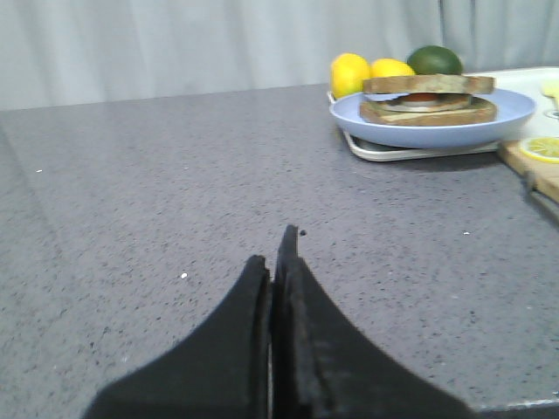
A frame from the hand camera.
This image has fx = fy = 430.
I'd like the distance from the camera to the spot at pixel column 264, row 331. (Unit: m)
0.094 m
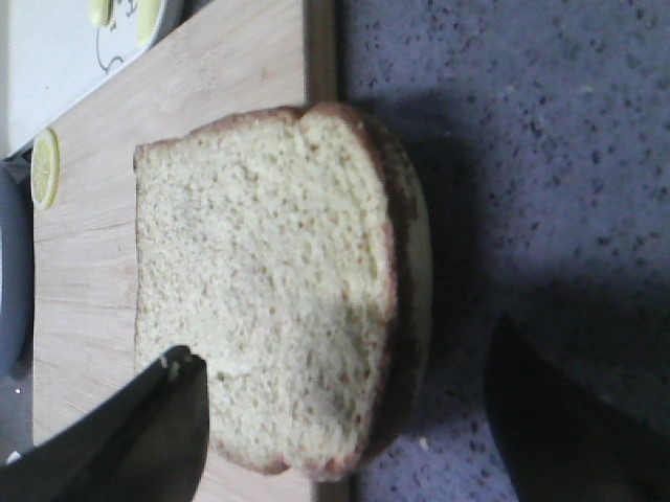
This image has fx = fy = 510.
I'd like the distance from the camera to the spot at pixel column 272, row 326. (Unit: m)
0.155 m
